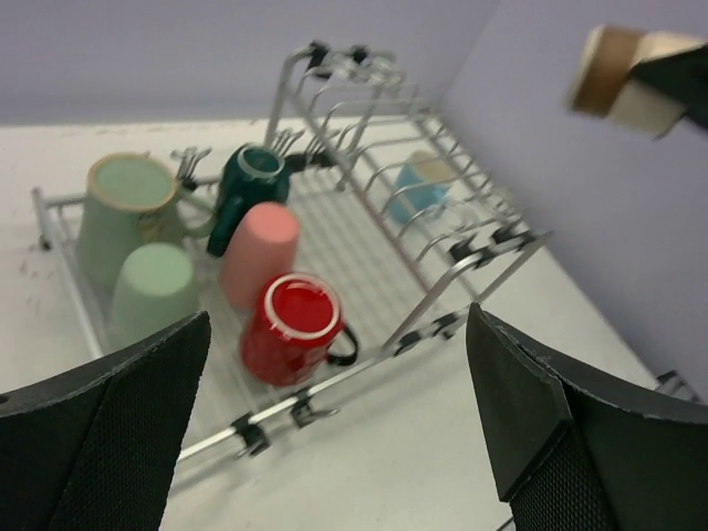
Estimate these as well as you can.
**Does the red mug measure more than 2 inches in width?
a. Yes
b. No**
a

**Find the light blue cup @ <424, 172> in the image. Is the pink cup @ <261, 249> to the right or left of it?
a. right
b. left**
b

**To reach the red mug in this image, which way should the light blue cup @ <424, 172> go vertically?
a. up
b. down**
b

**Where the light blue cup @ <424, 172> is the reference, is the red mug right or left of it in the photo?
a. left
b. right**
a

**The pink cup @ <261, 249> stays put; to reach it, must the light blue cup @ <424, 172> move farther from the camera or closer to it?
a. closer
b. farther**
a

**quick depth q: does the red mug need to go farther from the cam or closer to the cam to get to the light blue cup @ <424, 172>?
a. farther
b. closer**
a

